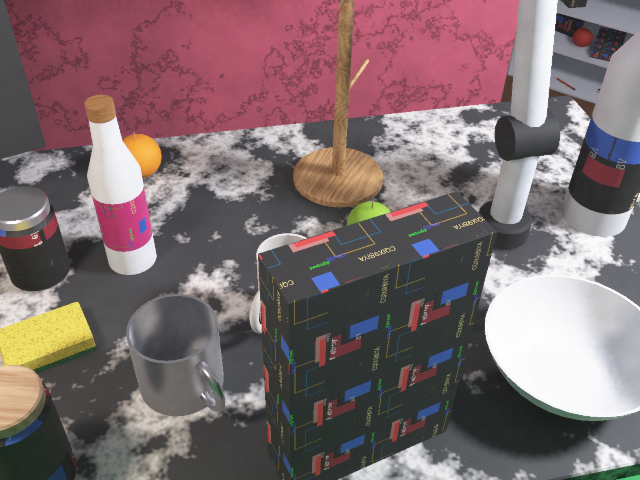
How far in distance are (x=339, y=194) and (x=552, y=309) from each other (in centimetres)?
32.7

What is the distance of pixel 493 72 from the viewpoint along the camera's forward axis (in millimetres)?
1470

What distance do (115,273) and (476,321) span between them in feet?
1.468

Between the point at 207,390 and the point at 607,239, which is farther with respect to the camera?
the point at 607,239

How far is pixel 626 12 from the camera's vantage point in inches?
99.52

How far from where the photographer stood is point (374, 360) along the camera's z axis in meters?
0.588

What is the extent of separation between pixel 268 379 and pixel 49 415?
19.1 cm

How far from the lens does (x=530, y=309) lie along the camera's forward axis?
2.726 feet

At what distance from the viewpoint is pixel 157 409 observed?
2.443 feet

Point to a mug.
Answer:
[176,339]

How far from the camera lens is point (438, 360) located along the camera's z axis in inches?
25.06

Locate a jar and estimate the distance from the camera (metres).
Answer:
(31,240), 0.812 metres

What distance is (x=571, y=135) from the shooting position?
1143mm

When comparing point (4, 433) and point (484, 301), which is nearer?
point (4, 433)

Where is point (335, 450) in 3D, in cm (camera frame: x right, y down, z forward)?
(1.4, 19.3, 65.6)

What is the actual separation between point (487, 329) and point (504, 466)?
0.140 metres

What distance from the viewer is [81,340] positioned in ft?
2.577

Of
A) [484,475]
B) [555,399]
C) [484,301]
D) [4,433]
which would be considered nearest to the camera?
[4,433]

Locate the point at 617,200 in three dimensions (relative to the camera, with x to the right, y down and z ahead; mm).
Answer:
(384, -51, 923)
